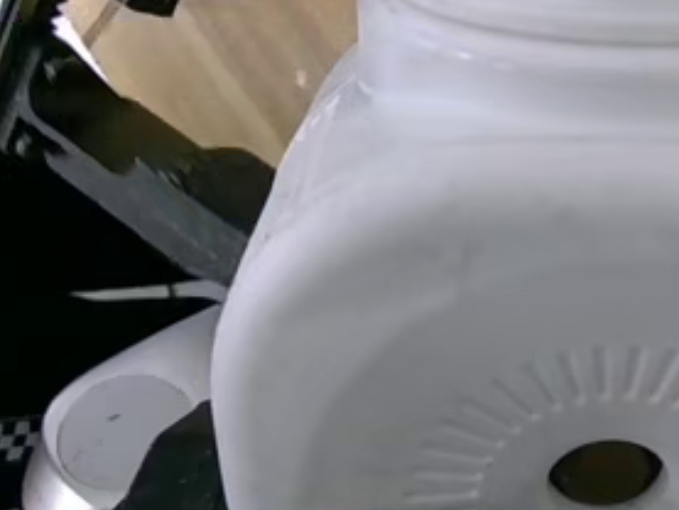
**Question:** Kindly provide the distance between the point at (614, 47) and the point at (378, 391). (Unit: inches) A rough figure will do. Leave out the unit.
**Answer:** 1

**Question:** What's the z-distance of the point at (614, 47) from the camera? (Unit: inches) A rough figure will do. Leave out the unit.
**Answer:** 2

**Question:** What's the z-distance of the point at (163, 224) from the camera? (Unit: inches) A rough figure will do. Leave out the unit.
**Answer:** 5

